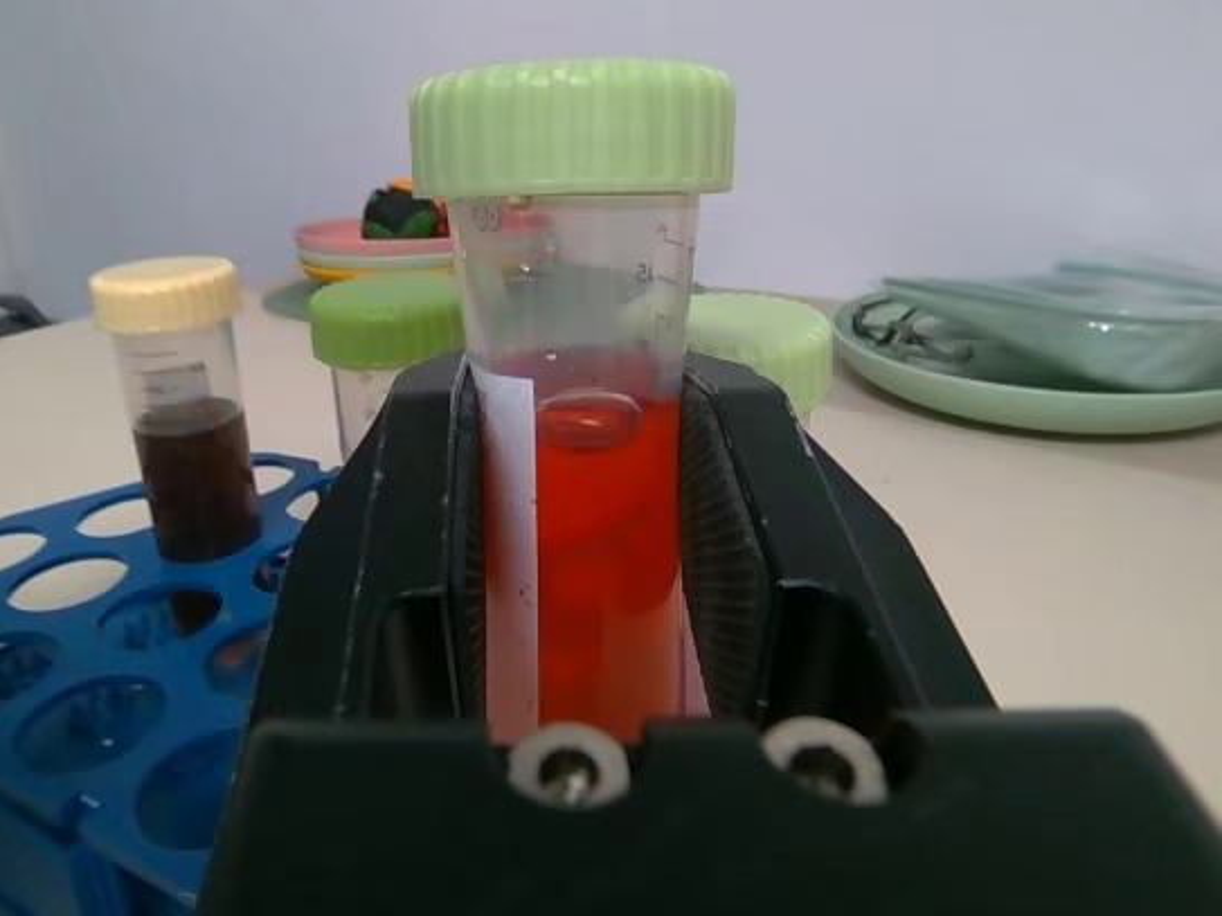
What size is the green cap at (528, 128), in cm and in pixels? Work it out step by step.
Real span ~ 3.0 cm
Endpoints: (411, 132), (735, 123)
Span in pixels = sqrt((735 - 411)**2 + (132 - 123)**2) = 324 px
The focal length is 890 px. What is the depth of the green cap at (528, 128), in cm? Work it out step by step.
Depth = focal length * real span / span in pixels = 890 * 3.0 / 324 = 8.2 cm
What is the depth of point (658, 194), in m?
0.081
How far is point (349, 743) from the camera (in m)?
0.059
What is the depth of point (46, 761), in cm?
16.0
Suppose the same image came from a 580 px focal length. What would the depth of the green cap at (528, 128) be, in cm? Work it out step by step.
Depth = focal length * real span / span in pixels = 580 * 3.0 / 324 = 5.4 cm
